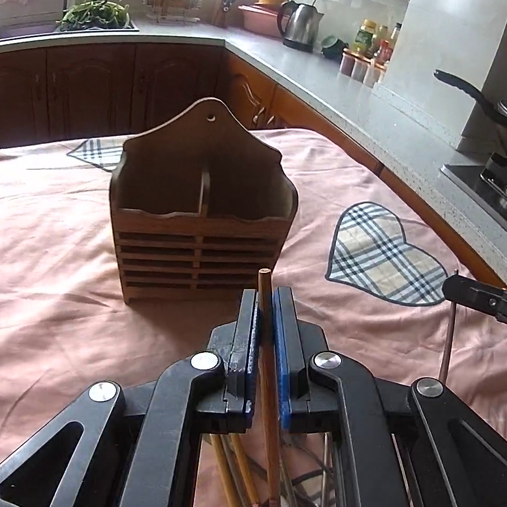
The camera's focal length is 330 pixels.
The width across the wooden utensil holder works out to 15 centimeters.
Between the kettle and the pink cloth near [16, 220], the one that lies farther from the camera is the kettle.
